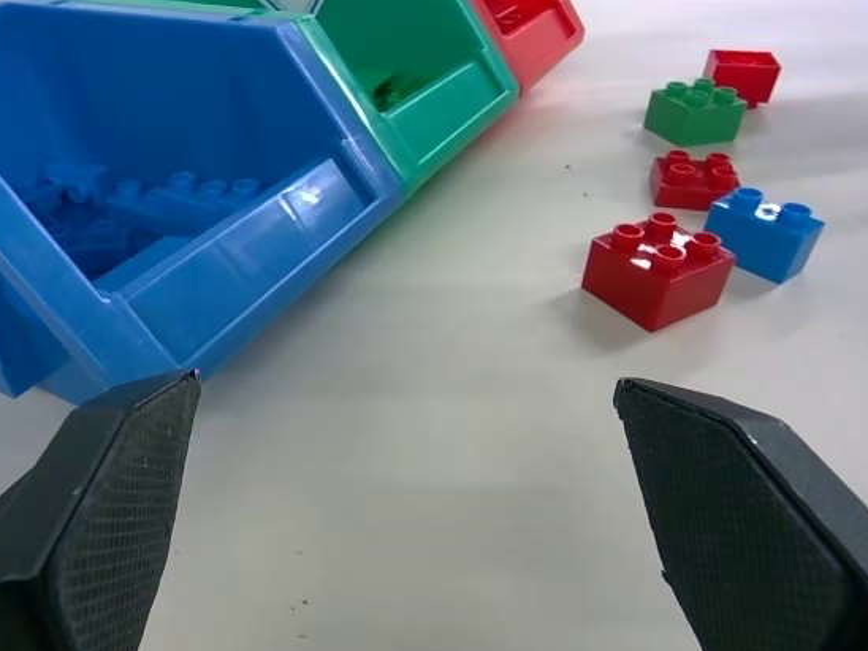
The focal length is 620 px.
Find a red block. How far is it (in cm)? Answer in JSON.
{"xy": [656, 271], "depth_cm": 19.4}
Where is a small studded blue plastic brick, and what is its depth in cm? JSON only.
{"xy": [769, 236], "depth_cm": 21.4}
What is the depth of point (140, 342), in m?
0.14
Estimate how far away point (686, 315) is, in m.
0.20
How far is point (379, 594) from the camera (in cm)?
12.5
